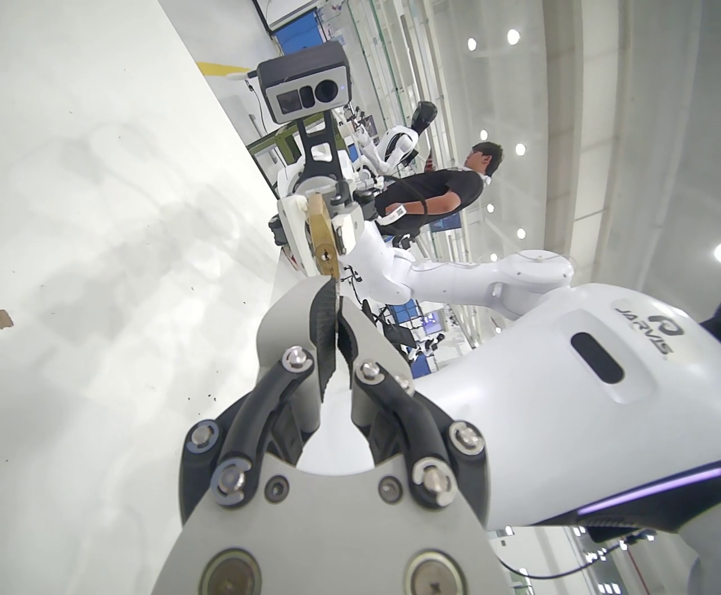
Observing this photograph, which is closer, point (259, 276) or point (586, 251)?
point (259, 276)

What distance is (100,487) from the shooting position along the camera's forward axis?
6.39 inches

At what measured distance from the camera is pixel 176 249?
0.304 meters

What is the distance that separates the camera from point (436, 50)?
408.8cm

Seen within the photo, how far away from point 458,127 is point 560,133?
1.857m

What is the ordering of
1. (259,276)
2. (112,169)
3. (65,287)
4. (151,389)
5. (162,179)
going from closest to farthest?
(65,287) → (151,389) → (112,169) → (162,179) → (259,276)

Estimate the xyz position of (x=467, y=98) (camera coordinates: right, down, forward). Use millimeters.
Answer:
(2171, -3485, 4452)

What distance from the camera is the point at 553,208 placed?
4.047 metres

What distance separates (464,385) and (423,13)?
585.5 centimetres

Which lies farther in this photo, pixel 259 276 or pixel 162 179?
pixel 259 276

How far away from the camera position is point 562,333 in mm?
322

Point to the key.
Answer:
(337, 284)

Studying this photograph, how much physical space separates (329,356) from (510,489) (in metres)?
0.322

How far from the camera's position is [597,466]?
0.800 ft

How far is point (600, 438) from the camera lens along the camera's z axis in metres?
0.247

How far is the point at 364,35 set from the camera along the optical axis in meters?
4.321

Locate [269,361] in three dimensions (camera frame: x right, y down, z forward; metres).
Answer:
(-0.025, 0.021, 0.092)

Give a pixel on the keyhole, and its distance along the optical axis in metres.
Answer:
(325, 254), 0.152 metres

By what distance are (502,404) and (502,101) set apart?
17.372 feet
